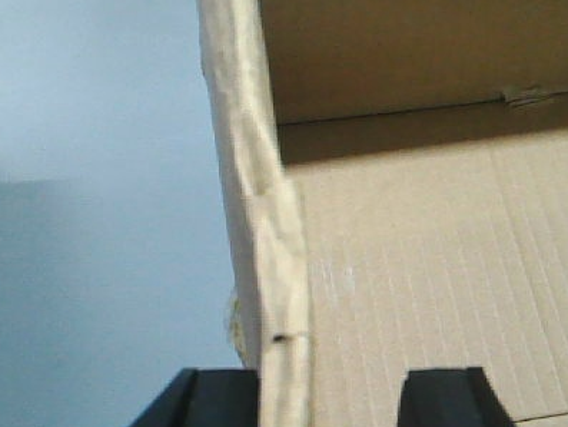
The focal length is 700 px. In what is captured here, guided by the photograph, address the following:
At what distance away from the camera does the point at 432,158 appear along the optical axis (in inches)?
12.79

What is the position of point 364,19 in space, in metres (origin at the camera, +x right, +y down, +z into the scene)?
(0.033, -0.080, 0.291)

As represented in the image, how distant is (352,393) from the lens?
0.30 meters

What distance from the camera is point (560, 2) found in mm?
299

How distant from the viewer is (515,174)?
323 millimetres

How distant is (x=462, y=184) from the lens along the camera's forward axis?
33.2 cm

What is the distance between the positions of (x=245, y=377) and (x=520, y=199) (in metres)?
0.26

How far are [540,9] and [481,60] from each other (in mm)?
33

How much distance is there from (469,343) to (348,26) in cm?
14.3

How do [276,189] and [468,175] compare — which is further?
[468,175]

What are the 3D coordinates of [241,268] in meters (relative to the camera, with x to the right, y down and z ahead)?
(-0.008, 0.010, 0.132)

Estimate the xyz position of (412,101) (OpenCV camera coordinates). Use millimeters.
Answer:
(60, -53, 329)

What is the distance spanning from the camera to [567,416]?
0.947 ft

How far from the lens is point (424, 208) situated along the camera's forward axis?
12.99 inches

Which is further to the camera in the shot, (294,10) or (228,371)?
(294,10)

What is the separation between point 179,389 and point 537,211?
10.60 inches

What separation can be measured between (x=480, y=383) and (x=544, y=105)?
10.14 inches

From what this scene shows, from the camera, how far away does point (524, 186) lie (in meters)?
0.32

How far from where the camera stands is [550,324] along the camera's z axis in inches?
12.03
